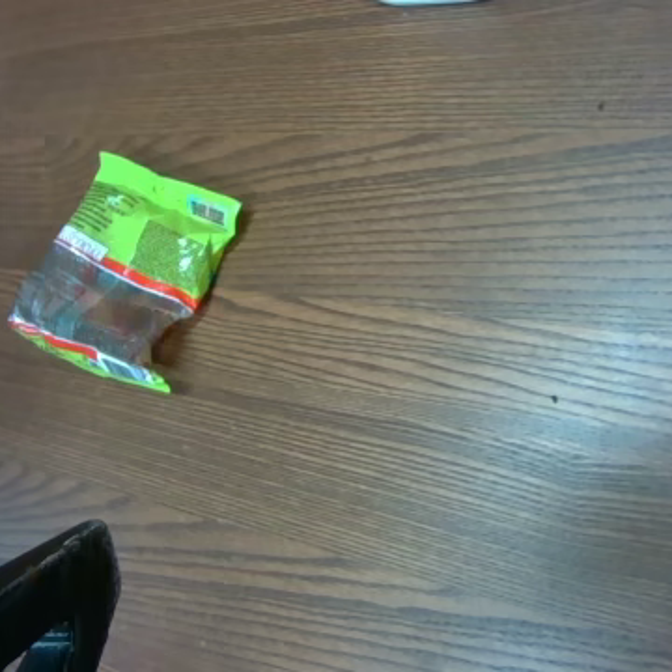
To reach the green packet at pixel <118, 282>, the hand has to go left.
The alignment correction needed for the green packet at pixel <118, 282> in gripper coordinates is 209 millimeters left and 80 millimeters down.
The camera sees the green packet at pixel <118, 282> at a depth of 446 millimeters.
